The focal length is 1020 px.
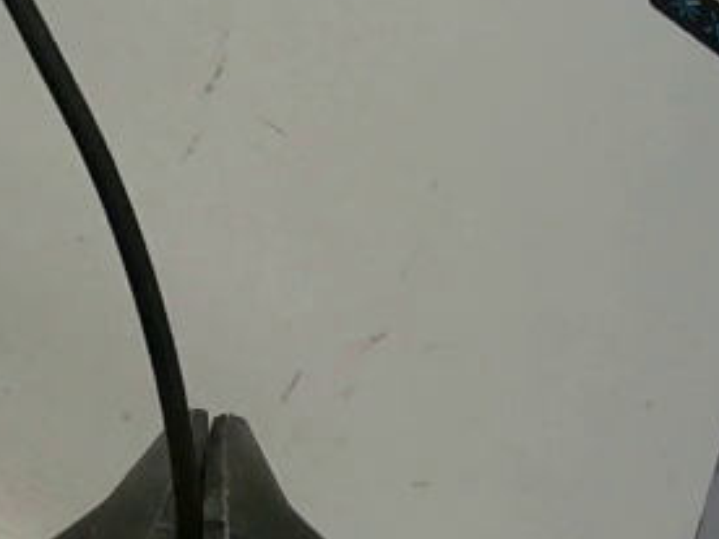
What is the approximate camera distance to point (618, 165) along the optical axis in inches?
19.78

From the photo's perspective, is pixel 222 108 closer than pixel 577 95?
Yes

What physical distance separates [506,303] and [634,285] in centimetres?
7.1

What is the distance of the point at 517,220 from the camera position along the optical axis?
0.46 meters

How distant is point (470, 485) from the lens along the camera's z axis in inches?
16.03

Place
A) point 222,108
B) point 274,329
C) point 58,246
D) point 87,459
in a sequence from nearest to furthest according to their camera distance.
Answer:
point 87,459
point 58,246
point 274,329
point 222,108

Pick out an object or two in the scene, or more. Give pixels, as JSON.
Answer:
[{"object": "cord", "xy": [84, 147]}]

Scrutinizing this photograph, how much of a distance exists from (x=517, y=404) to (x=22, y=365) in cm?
20.2

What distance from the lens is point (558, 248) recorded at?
0.47 metres

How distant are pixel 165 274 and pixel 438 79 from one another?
16.7 centimetres

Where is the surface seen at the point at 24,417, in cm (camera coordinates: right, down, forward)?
(-11.6, 5.1, 34.2)

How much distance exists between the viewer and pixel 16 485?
33.3 centimetres

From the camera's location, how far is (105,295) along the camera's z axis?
37.0 cm

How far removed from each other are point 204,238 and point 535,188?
0.16 meters

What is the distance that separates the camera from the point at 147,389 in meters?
0.36

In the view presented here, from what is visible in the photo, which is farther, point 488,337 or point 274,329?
point 488,337

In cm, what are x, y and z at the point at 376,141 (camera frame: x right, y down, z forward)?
(0.6, -5.4, 44.7)

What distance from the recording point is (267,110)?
1.409 feet
